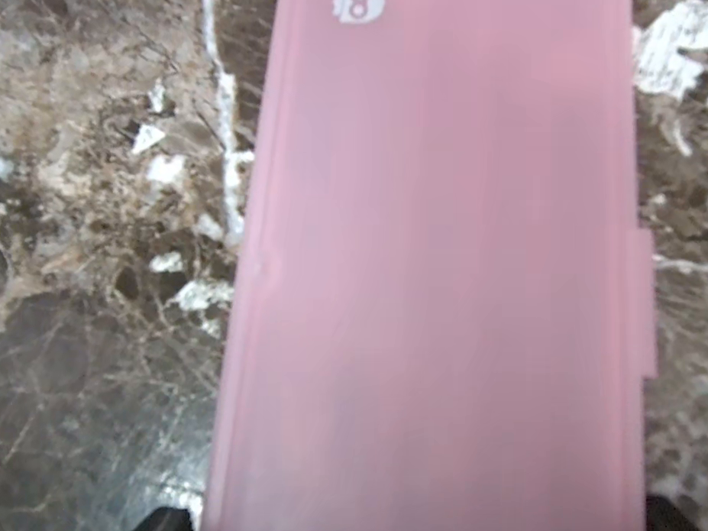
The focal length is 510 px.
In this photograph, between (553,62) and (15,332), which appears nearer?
(553,62)

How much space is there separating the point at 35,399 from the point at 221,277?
4.7 cm

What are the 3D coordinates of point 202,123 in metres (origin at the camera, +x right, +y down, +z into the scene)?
(-0.036, -0.033, 0.128)

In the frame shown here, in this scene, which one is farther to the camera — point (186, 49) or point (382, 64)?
point (186, 49)

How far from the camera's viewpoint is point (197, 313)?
0.390ft

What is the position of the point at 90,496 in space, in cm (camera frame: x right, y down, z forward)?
(-5.5, 4.5, 11.5)

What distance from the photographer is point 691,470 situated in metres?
0.096

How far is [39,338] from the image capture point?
0.407 feet

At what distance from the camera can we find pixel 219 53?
0.431 feet

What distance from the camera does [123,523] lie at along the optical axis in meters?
0.113

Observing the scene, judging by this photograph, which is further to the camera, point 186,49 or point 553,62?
point 186,49

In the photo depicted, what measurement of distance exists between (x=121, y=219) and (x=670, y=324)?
124 mm

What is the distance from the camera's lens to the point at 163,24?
0.136m

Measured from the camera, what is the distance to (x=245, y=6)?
5.23 inches

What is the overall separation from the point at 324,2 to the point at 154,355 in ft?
0.267

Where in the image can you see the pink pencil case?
[433,260]

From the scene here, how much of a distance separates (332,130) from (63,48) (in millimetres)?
84

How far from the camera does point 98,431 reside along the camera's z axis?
0.117 metres
